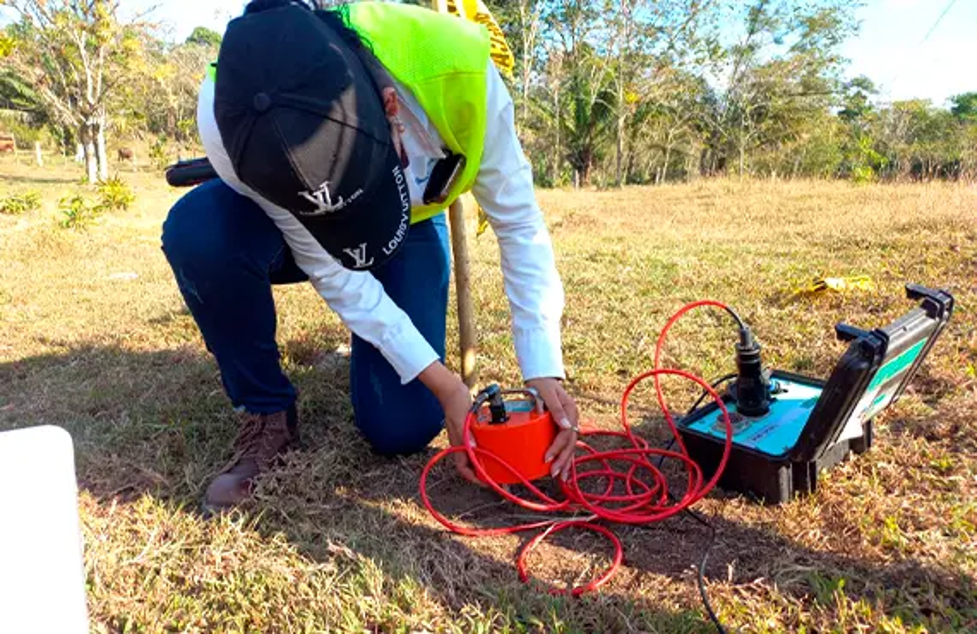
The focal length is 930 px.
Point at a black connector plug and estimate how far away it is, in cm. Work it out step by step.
Pixel: (749, 377)
Opposite edges: (744, 328), (755, 417)
Apparent size = √((755 − 744)² + (417 − 328)²) = 90 px
True size ≈ 15.5 cm
Distance from the camera = focal length × true size / apparent size = 930 × 15.5 / 90 = 160.2 cm
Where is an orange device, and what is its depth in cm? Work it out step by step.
Pixel: (513, 434)
Opposite edges: (497, 386), (527, 478)
Apparent size = √((527 − 497)² + (478 − 386)²) = 97 px
True size ≈ 15.7 cm
Distance from the camera = focal length × true size / apparent size = 930 × 15.7 / 97 = 150.5 cm
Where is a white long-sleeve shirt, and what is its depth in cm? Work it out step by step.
Pixel: (503, 220)
Opposite edges: (204, 148), (561, 288)
Apparent size = √((561 − 204)² + (288 − 148)²) = 383 px
True size ≈ 67.8 cm
Distance from the camera = focal length × true size / apparent size = 930 × 67.8 / 383 = 164.6 cm
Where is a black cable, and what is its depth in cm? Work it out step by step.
Pixel: (695, 408)
Opposite edges: (659, 468), (734, 372)
Apparent size = √((734 − 659)² + (468 − 372)²) = 122 px
True size ≈ 24.8 cm
Distance from the camera = focal length × true size / apparent size = 930 × 24.8 / 122 = 189.0 cm
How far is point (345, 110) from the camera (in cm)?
119.5
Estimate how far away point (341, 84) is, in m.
1.20
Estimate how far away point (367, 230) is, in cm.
127.3
